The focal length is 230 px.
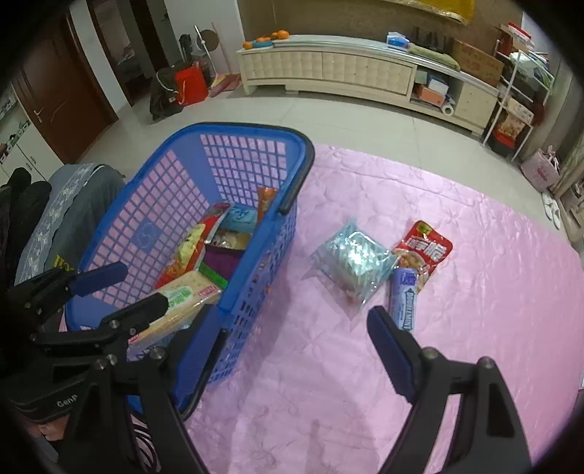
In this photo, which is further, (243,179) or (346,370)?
(243,179)

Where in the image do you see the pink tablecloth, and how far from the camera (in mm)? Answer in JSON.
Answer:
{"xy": [475, 292], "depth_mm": 216}

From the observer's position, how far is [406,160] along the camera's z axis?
2.956ft

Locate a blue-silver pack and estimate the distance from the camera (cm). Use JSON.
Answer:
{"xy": [350, 263], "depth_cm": 21.7}

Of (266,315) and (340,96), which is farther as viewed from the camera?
(340,96)

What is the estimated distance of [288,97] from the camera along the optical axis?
1.217m

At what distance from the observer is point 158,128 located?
4.170 ft

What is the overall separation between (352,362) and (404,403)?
81 mm

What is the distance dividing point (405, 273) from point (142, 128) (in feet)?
6.759

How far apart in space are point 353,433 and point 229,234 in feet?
0.851

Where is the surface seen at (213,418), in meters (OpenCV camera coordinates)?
(-0.089, 0.190, 0.183)

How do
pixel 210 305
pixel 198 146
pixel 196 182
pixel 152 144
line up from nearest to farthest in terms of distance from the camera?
pixel 210 305 < pixel 198 146 < pixel 196 182 < pixel 152 144

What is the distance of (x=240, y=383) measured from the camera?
202 millimetres

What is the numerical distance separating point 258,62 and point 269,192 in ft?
4.616

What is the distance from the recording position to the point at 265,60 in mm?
1024

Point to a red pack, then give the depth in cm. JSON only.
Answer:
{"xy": [423, 248], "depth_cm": 23.1}

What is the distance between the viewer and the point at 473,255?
23.7cm

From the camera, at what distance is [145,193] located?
0.199 meters

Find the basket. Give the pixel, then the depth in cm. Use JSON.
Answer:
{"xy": [234, 303], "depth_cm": 12.0}

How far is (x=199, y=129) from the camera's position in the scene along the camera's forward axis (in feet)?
0.688

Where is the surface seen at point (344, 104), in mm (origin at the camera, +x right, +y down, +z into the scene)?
(313, -875, 1133)

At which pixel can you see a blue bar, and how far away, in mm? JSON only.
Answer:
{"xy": [403, 295], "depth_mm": 210}
